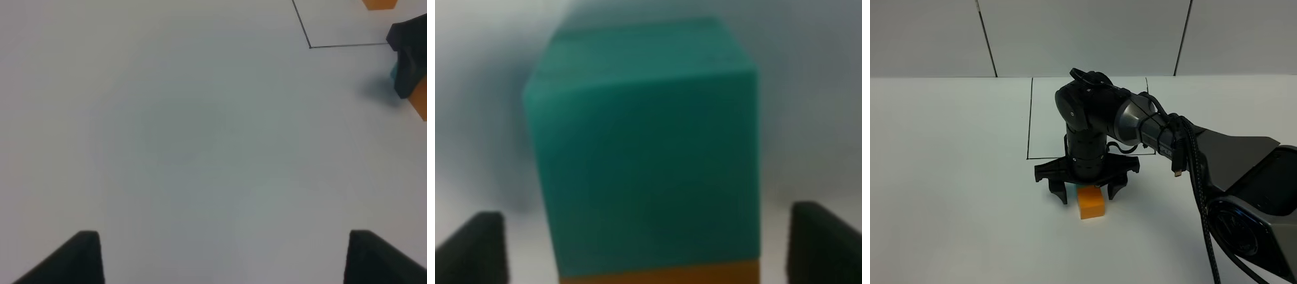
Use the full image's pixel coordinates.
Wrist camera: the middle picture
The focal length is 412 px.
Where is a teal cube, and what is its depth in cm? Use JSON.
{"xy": [639, 153], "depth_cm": 9.7}
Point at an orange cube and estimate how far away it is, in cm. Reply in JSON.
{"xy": [661, 282], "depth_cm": 10.9}
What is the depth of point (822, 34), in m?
0.130
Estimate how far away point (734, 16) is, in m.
0.129
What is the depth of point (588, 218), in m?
0.103
